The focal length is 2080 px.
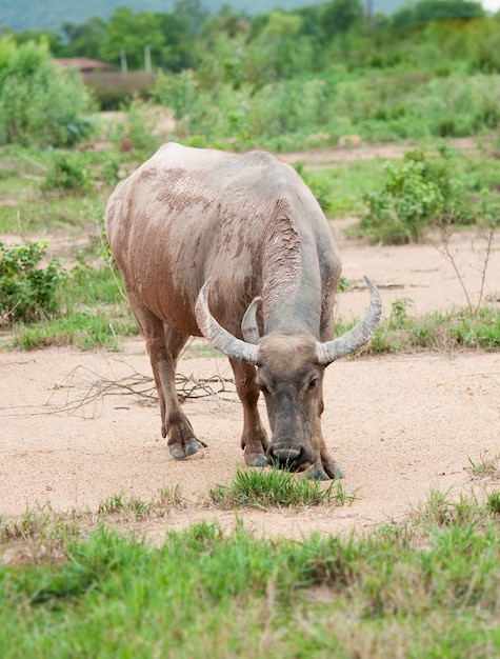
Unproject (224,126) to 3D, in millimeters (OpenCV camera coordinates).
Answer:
(-497, -3986, 40844)

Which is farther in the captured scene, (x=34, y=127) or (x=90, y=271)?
(x=34, y=127)

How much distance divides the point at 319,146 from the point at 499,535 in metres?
41.4

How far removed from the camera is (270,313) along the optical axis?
1085 cm

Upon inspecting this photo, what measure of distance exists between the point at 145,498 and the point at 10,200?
80.9 ft

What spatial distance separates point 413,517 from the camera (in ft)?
30.5

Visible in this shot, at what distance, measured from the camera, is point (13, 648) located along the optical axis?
6.75 m

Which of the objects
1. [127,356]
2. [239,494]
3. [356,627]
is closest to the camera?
[356,627]

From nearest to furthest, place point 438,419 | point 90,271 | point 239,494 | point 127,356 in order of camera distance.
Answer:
point 239,494 → point 438,419 → point 127,356 → point 90,271

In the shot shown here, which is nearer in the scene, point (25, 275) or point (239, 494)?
point (239, 494)

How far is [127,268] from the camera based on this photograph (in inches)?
553

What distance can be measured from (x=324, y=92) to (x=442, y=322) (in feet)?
134

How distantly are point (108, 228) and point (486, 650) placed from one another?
8580 mm

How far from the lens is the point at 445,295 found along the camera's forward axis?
20.5 m

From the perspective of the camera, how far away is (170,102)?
45406mm

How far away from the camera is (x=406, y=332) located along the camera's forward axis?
55.1 ft

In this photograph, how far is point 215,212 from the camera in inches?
480

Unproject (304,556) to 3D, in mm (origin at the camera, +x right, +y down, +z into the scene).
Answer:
(212, 880, 8055)

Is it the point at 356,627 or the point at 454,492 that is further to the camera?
the point at 454,492

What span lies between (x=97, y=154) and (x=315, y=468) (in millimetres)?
35877

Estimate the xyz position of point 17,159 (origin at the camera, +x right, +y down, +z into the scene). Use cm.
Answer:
(-488, -356, 4353)

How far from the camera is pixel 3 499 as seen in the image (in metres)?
10.6

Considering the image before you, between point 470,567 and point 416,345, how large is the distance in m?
8.89
